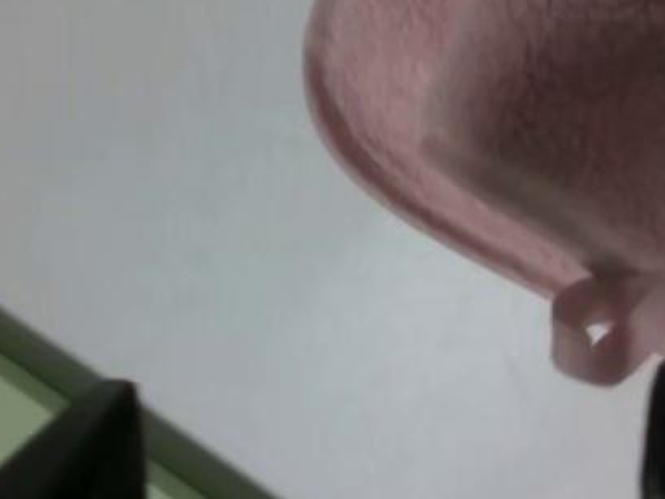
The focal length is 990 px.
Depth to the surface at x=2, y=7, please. About 27.9 cm
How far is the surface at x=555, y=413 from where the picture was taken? About 22.6 cm
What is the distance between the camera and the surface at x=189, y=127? About 25.8 cm
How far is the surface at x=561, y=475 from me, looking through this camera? About 22.9 cm
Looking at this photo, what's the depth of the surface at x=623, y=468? About 22.2 cm
